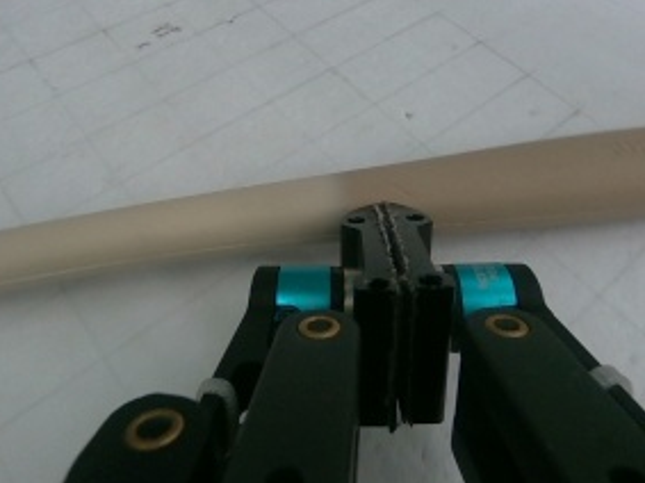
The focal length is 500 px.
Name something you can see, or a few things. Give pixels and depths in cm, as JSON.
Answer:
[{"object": "spoon handle", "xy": [190, 224], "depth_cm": 9.6}]

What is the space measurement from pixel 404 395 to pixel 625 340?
0.060 m

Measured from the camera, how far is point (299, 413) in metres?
0.054

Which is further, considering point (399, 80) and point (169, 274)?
point (399, 80)

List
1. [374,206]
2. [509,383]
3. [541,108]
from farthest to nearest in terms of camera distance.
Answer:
[541,108] → [374,206] → [509,383]

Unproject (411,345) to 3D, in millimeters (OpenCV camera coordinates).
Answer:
(14, 16, 76)

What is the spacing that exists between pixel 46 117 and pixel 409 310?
0.119 meters

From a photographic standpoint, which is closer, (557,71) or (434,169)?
(434,169)

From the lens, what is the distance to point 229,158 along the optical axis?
0.131 meters

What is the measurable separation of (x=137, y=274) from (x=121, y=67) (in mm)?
70

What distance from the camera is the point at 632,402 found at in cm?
6.0

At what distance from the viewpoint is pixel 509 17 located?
164 millimetres

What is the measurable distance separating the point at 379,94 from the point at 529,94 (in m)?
0.045

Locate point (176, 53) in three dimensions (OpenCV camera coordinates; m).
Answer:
(-0.045, -0.058, 0.150)

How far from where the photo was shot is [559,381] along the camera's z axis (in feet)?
0.188

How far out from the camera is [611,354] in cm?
10.5

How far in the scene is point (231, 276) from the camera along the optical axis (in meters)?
0.102

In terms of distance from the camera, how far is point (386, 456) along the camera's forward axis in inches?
3.82
